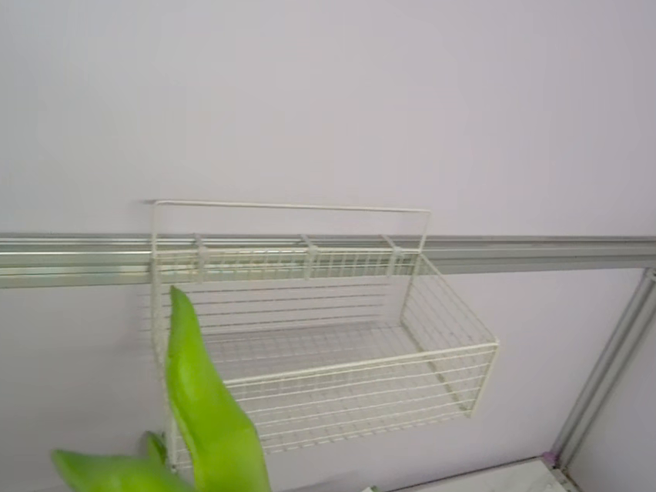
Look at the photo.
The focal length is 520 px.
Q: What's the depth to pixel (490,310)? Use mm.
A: The camera is 658 millimeters from pixel (490,310).
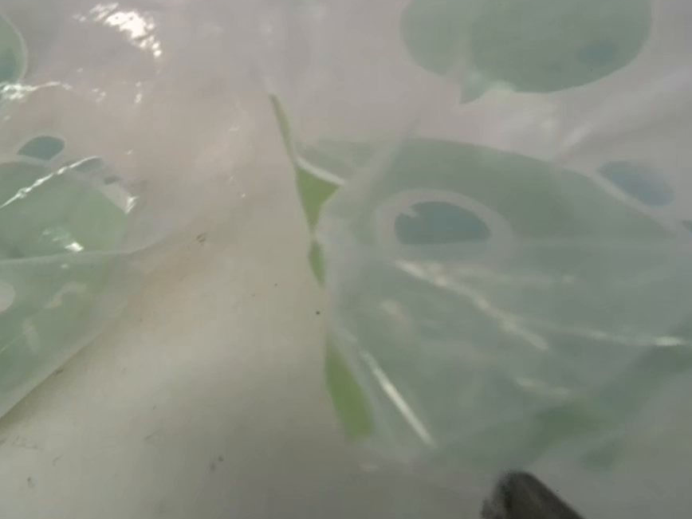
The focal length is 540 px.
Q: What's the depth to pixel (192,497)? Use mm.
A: The camera is 149 millimeters from pixel (192,497).
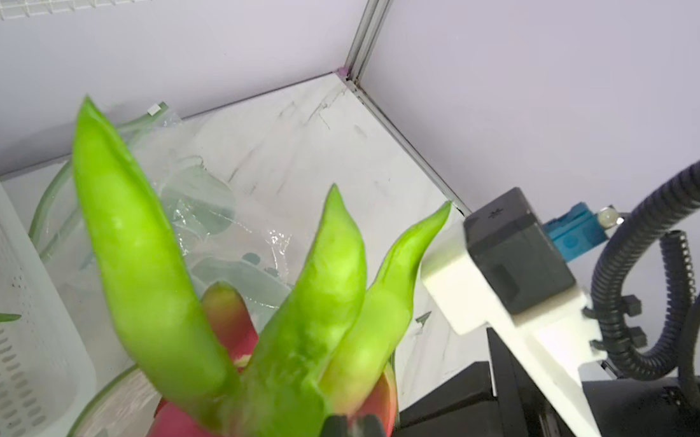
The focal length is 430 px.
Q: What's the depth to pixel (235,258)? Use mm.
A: The camera is 570 millimeters from pixel (235,258).
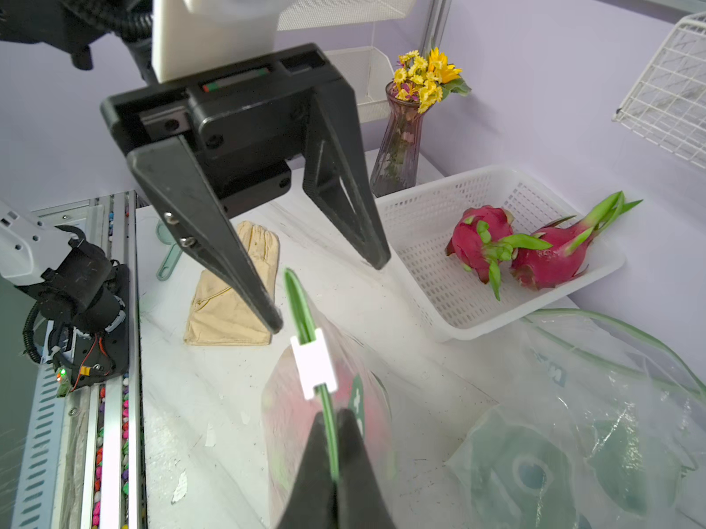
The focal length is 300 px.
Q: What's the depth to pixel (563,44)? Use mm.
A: The camera is 488 millimeters from pixel (563,44).
